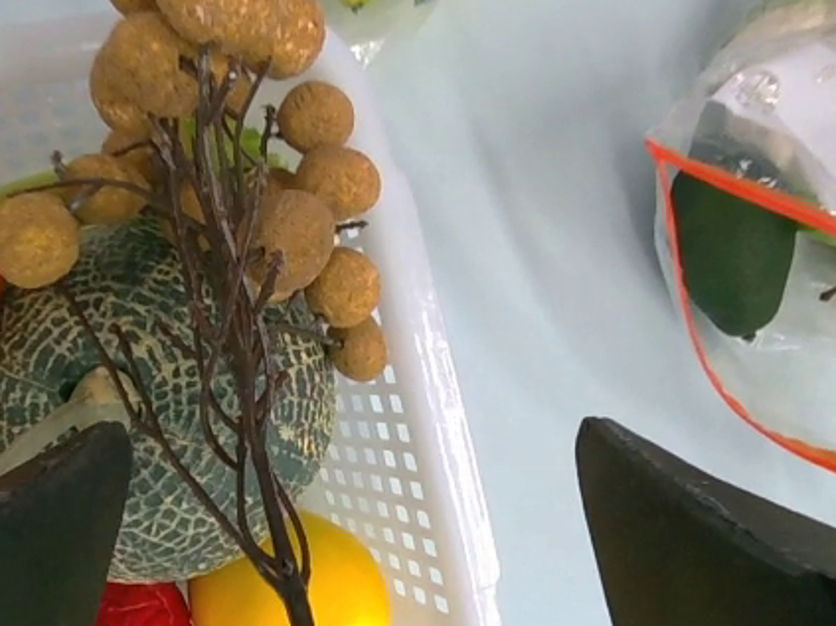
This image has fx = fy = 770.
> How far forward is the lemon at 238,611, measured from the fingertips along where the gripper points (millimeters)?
15 millimeters
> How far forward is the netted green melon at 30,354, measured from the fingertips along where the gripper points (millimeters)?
52 millimeters
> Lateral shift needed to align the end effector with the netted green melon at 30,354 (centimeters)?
9.0 centimeters left
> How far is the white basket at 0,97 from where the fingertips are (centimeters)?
15.9 centimeters
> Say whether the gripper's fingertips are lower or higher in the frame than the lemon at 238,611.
higher
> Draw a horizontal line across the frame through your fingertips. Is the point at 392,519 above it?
no
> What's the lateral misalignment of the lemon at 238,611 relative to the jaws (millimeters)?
40 millimeters left
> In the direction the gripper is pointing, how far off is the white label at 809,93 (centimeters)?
17.4 centimeters
